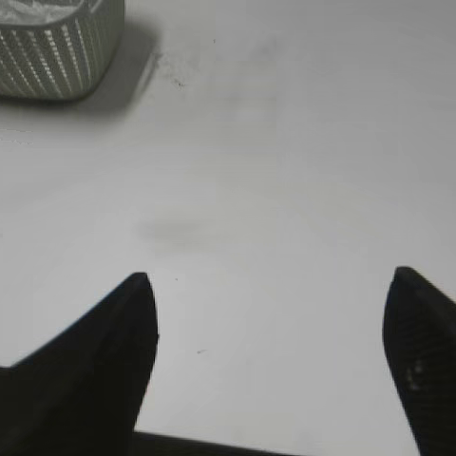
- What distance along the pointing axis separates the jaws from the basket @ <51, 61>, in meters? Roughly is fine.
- 0.28m.
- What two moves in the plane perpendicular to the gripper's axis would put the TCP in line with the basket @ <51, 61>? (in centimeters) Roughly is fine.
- 17cm to the left and 3cm up.
